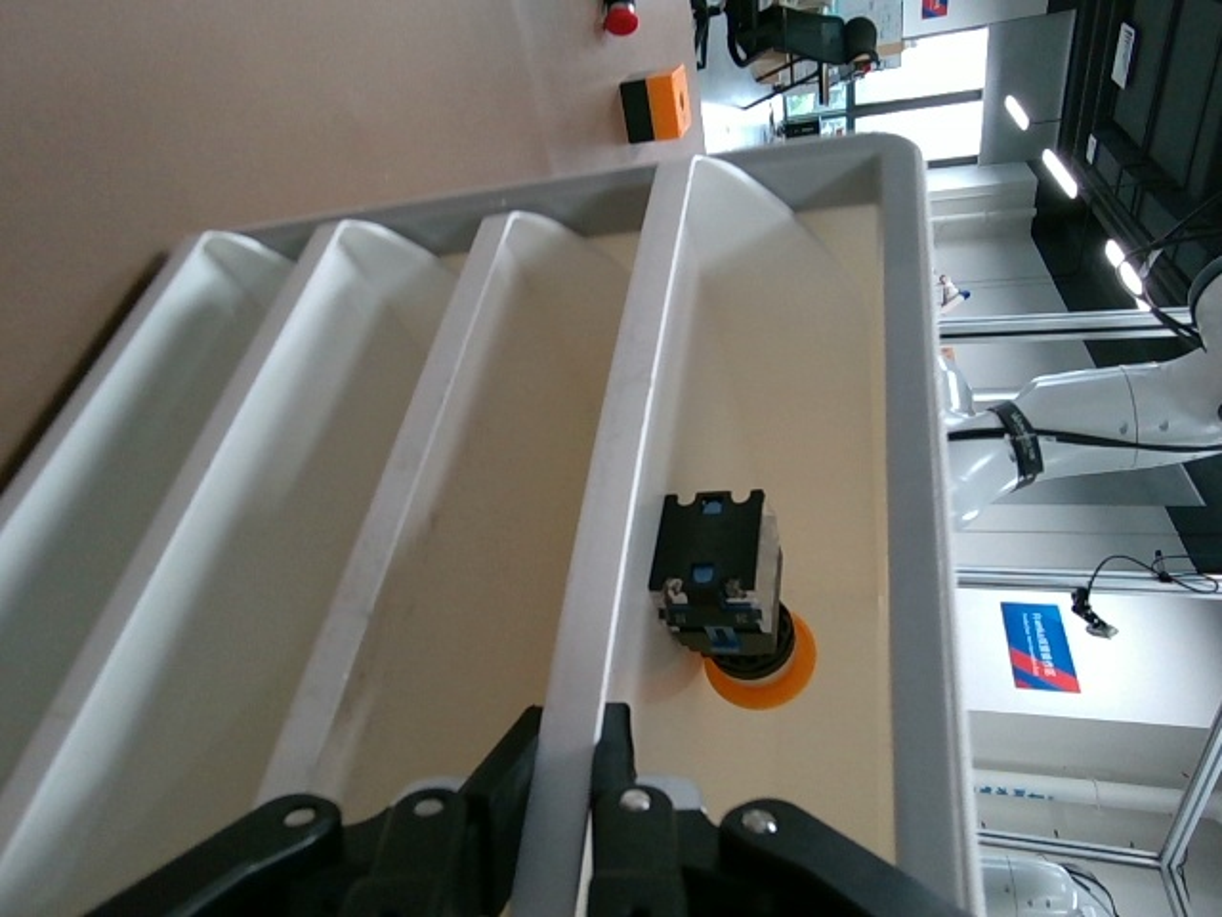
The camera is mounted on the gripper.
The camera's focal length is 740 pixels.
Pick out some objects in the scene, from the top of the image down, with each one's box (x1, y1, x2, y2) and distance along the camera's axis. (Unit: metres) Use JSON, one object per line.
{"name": "orange black block", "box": [621, 65, 691, 143], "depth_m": 0.861}
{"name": "gray divided plastic bin", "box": [0, 138, 976, 917], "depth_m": 0.198}
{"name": "black electrical contactor block", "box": [649, 489, 792, 678], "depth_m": 0.189}

